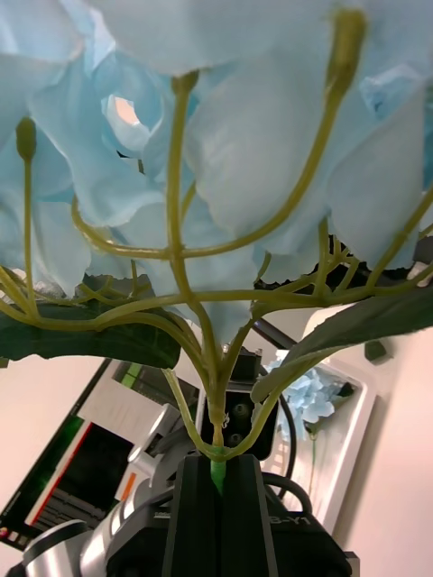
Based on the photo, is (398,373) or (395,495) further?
(398,373)

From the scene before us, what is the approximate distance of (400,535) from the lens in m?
0.461

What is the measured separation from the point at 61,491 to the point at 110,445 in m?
0.288

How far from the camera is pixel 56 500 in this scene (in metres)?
1.466

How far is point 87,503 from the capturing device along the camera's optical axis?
59.43 inches

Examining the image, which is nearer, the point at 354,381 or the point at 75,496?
the point at 354,381

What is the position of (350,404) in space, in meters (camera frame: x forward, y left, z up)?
(0.670, -0.263, -0.218)

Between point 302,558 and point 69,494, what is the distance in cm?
166.6

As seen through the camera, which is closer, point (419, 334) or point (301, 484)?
point (419, 334)

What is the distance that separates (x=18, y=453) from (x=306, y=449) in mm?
1355

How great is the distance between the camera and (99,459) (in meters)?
1.660

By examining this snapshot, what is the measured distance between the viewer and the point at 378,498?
52.4cm

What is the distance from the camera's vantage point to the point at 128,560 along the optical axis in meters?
0.163

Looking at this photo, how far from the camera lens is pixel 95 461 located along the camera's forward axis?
1.645m

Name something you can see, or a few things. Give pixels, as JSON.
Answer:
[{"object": "blue flower", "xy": [226, 134]}]

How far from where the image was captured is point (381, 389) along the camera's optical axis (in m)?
0.620

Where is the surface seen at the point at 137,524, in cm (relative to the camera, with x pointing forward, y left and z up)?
(17.0, 3.6, -11.4)

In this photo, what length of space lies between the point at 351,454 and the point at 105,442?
1.458 metres
